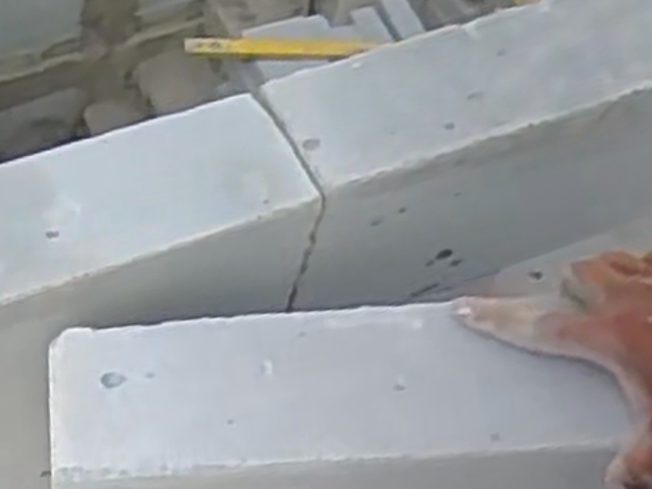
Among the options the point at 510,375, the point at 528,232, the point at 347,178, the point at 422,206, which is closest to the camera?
the point at 510,375

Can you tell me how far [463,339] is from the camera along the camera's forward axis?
62.9cm

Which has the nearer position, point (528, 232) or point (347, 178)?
point (347, 178)

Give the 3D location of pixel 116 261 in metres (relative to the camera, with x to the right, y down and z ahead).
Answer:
(-0.126, 0.010, 0.645)

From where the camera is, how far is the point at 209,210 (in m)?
0.67

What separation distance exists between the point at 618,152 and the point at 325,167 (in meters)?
0.24

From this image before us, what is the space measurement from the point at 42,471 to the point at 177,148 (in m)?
0.33

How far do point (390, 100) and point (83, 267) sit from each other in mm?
237

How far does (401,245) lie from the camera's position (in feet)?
2.68

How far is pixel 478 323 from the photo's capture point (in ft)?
2.05

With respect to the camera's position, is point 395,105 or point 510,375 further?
point 395,105

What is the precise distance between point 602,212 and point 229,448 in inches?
18.62

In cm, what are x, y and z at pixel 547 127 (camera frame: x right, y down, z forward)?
(13.7, -7.4, 76.9)

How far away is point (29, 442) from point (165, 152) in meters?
0.28

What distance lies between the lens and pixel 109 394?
57.7 cm

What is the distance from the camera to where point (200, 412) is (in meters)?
0.58

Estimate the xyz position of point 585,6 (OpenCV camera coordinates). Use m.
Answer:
(0.169, -0.162, 0.826)

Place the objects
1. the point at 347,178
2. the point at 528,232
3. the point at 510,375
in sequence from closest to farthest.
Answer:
1. the point at 510,375
2. the point at 347,178
3. the point at 528,232

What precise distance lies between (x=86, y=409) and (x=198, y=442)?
6.4 centimetres

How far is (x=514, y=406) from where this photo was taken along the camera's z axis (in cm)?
60.2

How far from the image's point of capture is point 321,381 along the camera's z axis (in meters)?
0.60

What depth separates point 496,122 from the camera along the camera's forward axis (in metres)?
0.75

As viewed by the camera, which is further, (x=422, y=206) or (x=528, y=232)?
(x=528, y=232)
